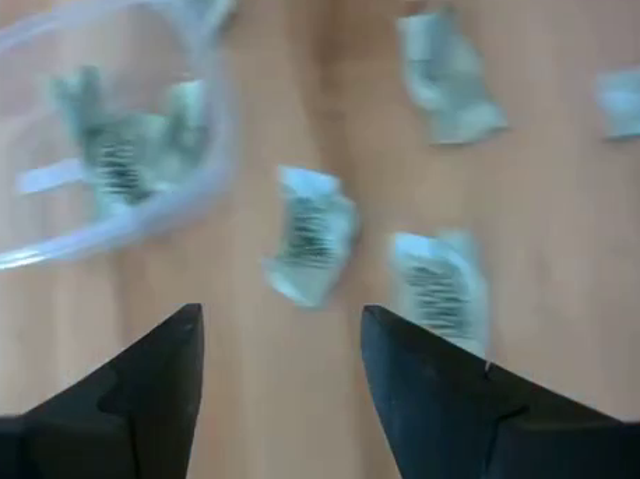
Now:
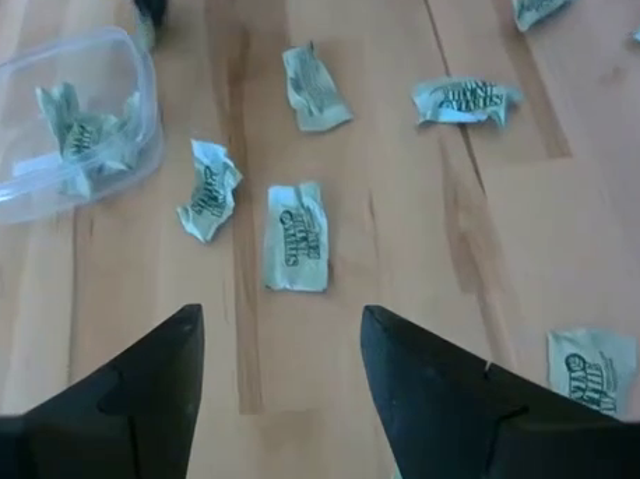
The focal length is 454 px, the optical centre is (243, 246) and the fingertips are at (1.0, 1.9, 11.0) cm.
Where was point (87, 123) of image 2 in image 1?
[122, 129]
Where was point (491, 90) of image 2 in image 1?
out of view
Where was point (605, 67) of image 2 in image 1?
out of view
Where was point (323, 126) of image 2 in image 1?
[466, 136]
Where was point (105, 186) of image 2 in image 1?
[155, 224]
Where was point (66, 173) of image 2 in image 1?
[109, 229]
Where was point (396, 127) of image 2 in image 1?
[576, 141]
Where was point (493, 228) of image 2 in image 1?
out of view
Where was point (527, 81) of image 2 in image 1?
out of view
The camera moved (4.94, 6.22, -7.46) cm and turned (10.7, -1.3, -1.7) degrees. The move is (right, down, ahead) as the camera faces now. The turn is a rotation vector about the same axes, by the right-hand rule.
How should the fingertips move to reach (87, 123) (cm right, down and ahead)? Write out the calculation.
Same point in image 1: (122, 129)
Lens distortion: small
With the camera's turn undone = (122, 129) rotated by (-10.7, 1.3, 1.7) degrees = (139, 213)
Parallax in y = 213 - 123 = 90 px
Pixels from centre = 213 - 246 = -33 px
Depth = (focal length * move down - pixels from centre * move ahead) / parallax = (454 * 6.22 - (-33) * (-7.46)) / 90 = (2823.88 - 246.18) / 90 = 2577.7 / 90 = 28.6 cm
Right of the camera = (x - centre x) * depth / focal length = (87 - 243) * 28.6 / 454 = -9.8 cm
Down from the camera = (y - centre y) * depth / focal length = (123 - 246) * 28.6 / 454 = -7.7 cm
Offset = (right, down, depth) - fingertips = (-9.8, -7.7, 28.6) - (1.0, 1.9, 11.0) = (-10.8, -9.6, 17.6) cm
Would the fingertips close on that exact spot? no
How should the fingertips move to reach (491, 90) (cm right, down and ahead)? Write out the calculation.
Same point in image 1: out of view, so can't triangulate
Estimated depth ~ 23.2 cm
Right of the camera ~ 12.8 cm
Down from the camera ~ -8.1 cm
Offset = (right, down, depth) - fingertips = (12.8, -8.1, 23.2) - (1.0, 1.9, 11.0) = (11.8, -10.0, 12.2) cm
Would the fingertips close on that exact spot? no
